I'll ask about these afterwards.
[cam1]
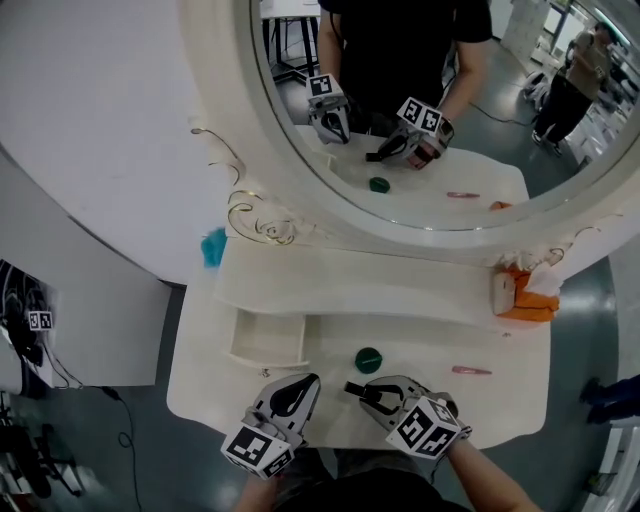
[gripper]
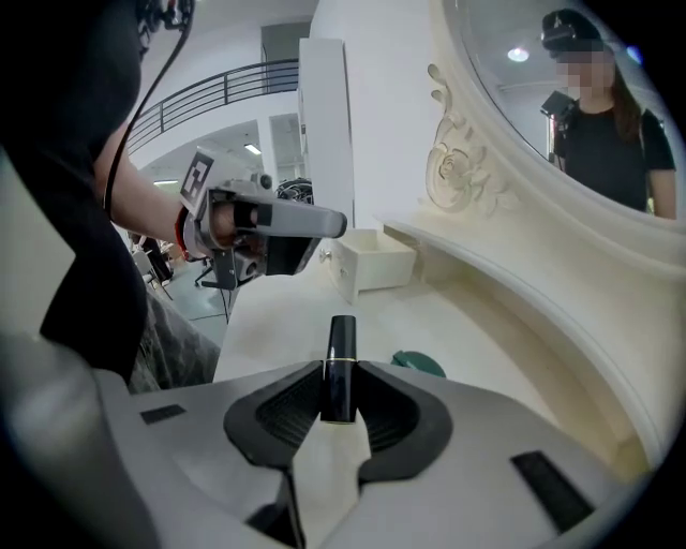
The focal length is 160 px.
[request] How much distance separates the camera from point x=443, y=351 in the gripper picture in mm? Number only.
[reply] 152
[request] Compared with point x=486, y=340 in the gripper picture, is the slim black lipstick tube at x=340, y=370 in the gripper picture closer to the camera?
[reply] yes
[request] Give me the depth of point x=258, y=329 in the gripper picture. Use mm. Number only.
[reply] 198
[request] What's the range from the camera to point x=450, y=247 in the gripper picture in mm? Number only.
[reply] 164
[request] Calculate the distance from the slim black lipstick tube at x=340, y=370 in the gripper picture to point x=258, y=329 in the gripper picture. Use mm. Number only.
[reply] 145
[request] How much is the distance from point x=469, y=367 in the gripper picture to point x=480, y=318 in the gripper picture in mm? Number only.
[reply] 88
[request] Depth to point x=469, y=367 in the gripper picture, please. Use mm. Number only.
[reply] 132
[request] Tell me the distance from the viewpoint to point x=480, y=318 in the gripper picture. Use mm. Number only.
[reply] 183
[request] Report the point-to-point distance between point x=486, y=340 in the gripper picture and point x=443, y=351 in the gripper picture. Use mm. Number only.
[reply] 65
